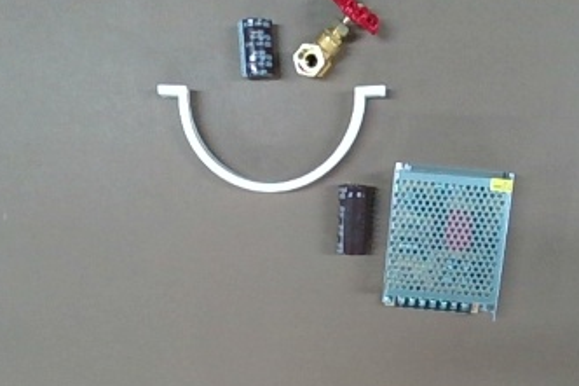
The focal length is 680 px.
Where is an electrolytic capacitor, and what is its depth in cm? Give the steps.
Pixel: (354, 217)
Edges: (356, 184), (356, 254)
Size in pixels = 254 - 184 = 70 px
Actual size ≈ 6.2 cm
Depth = focal length × actual size / size in pixels = 680 × 6.2 / 70 = 60.2 cm
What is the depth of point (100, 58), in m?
0.60
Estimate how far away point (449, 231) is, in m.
0.58
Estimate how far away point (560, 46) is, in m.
0.58
